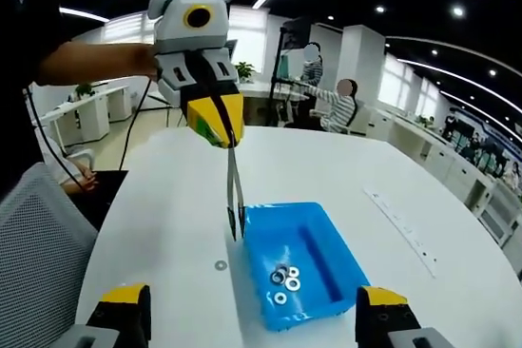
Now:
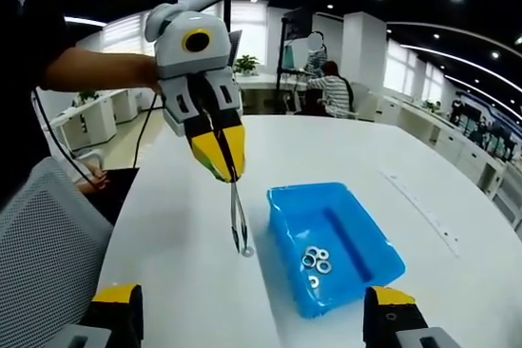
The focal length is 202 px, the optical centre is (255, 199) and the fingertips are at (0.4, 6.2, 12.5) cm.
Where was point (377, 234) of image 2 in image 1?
[347, 255]
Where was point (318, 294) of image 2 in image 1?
[285, 310]
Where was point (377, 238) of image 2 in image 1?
[347, 258]
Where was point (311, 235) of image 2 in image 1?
[282, 252]
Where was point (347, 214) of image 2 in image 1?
[320, 233]
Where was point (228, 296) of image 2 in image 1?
[201, 307]
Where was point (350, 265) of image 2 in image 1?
[320, 283]
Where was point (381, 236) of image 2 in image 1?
[351, 257]
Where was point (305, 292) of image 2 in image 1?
[272, 308]
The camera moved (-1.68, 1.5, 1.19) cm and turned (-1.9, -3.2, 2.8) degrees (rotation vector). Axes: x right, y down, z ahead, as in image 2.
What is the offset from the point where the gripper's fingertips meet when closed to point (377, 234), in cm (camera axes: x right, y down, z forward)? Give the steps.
Match in image 1: (347, 255)
Lens distortion: too large to triangulate
Depth ≈ 21.0 cm
Right of the camera ≈ 14.8 cm
Down from the camera ≈ 4.2 cm
From the fingertips = (right, down, depth) - fingertips = (14.8, 4.2, 21.0) - (0.4, 6.2, 12.5) = (14.4, -2.0, 8.5) cm
Between the fingers? no
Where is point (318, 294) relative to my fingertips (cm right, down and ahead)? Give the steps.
Match in image 1: (285, 310)
Lens distortion: too large to triangulate
Depth ≈ 19.9 cm
Right of the camera ≈ 6.9 cm
Down from the camera ≈ 10.5 cm
From the fingertips = (right, down, depth) - fingertips = (6.9, 10.5, 19.9) - (0.4, 6.2, 12.5) = (6.5, 4.3, 7.4) cm
Between the fingers? no
